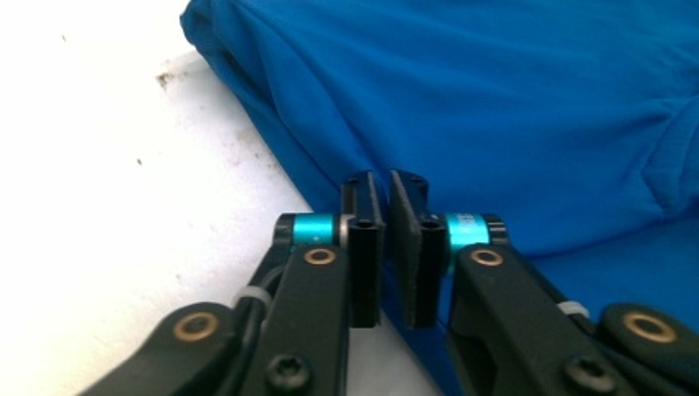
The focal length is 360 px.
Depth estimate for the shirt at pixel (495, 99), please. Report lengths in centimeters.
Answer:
14.3cm
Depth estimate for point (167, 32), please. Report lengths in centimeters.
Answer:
17.0cm
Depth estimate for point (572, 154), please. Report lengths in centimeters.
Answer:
12.7cm
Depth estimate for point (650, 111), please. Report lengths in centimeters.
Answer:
14.3cm
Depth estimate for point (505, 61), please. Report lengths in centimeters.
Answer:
16.0cm
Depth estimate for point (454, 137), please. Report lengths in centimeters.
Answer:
12.8cm
